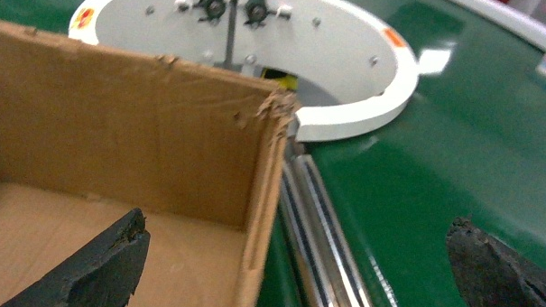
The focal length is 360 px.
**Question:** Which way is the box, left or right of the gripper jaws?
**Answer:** left

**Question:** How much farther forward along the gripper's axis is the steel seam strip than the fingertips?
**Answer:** 201 millimeters

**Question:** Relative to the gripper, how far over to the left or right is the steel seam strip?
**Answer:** right: 61 millimeters

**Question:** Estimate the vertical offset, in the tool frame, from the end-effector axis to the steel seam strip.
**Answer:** down: 243 millimeters

